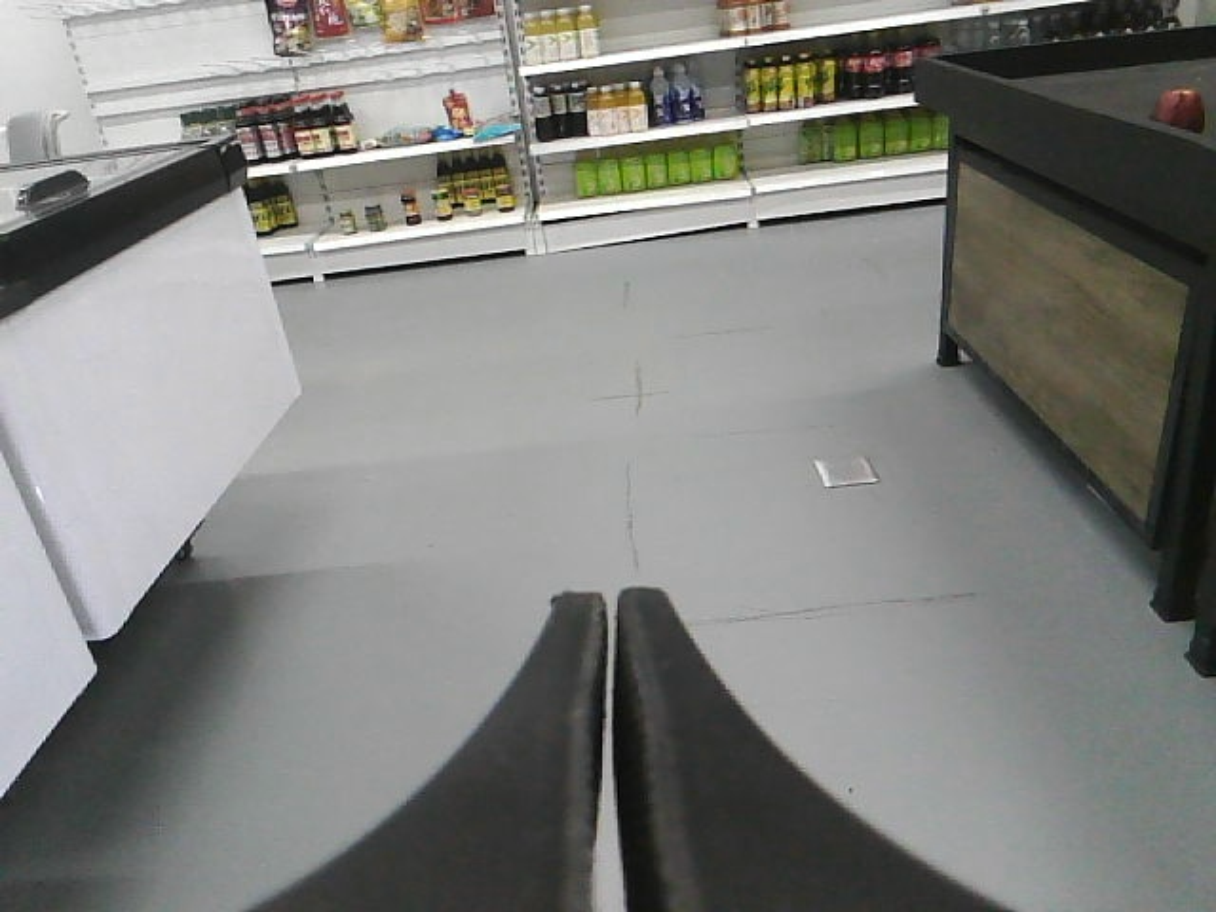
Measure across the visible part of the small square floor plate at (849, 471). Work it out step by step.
Physical size ≈ 11.6 cm
Edge pixels: (818, 474), (873, 469)
Size in pixels = √((873 - 818)² + (474 - 469)²) = 55 px
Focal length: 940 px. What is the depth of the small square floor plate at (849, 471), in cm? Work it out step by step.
Depth = focal length × physical size / size in pixels = 940 × 11.6 / 55 = 198.3 cm
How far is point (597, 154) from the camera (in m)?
4.01
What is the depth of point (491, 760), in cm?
7.9
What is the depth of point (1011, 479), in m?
1.91
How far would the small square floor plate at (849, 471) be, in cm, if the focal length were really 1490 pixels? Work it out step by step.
Depth = focal length × physical size / size in pixels = 1490 × 11.6 / 55 = 314.3 cm
